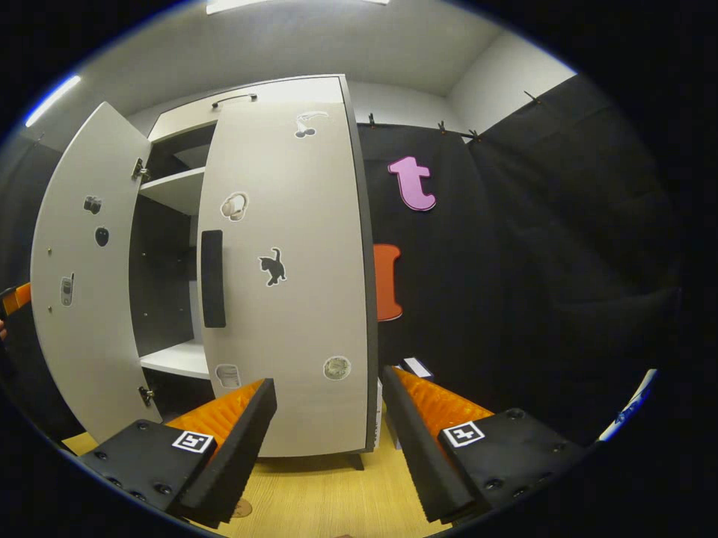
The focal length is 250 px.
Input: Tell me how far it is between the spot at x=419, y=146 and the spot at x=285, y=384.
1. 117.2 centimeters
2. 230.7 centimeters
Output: 1
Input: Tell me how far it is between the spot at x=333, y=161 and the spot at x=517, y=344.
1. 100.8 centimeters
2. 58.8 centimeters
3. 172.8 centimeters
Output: 1
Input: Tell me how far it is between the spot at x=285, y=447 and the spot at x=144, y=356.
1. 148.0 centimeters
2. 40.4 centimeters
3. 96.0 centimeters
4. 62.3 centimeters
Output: 2
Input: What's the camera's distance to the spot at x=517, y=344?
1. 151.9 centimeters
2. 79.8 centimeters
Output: 2
